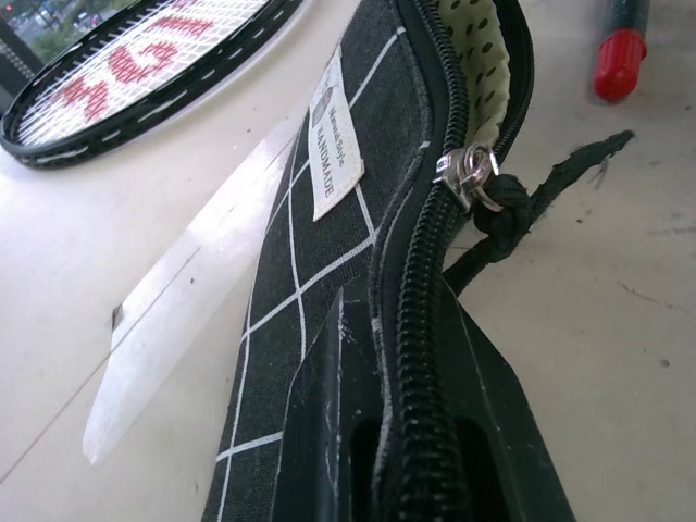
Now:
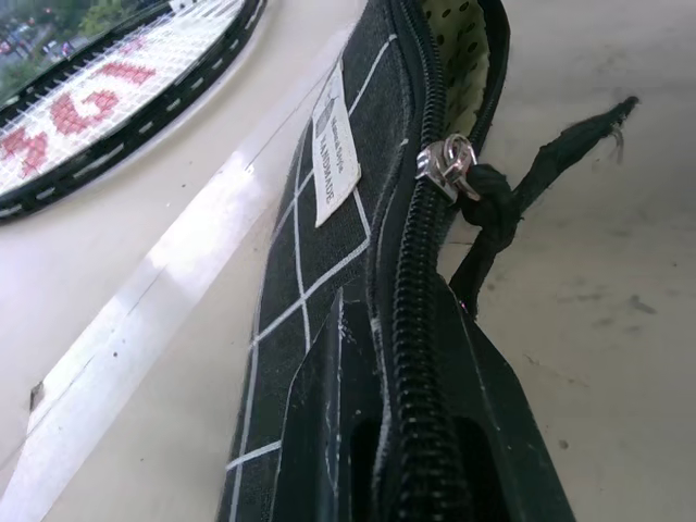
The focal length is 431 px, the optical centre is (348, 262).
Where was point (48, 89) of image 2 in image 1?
[104, 42]
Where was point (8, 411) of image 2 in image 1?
[90, 329]
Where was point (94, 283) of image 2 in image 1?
[164, 218]
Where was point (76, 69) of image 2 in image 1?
[131, 23]
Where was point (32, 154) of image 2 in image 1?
[93, 102]
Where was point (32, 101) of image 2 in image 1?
[88, 54]
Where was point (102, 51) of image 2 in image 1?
[156, 6]
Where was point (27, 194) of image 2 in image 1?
[93, 136]
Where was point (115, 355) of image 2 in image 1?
[193, 280]
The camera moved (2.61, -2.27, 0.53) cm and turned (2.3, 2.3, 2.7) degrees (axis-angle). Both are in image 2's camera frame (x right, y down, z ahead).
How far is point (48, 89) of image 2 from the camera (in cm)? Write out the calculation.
Match in image 1: (104, 42)
Lens distortion: small
With the camera's turn undone = (104, 42) rotated by (-2.3, -2.3, -2.7) degrees = (76, 70)
Disparity in x = 76 − 48 = 28 px
Pixels from centre = 76 − 348 = -272 px
Depth = (focal length × move right − pixels from centre × move ahead) / disparity = (431 × 2.61 − (-272) × 0.53) / 28 = (1124.91 − (-144.16)) / 28 = 1269.07 / 28 = 45.3 cm
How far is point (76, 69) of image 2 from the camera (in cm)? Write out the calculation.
Match in image 1: (131, 23)
Lens distortion: small
With the camera's turn undone = (131, 23) rotated by (-2.3, -2.3, -2.7) degrees = (103, 51)
Disparity in x = 103 − 76 = 27 px
Pixels from centre = 103 − 348 = -245 px
Depth = (focal length × move right − pixels from centre × move ahead) / disparity = (431 × 2.61 − (-245) × 0.53) / 27 = (1124.91 − (-129.85)) / 27 = 1254.76 / 27 = 46.5 cm
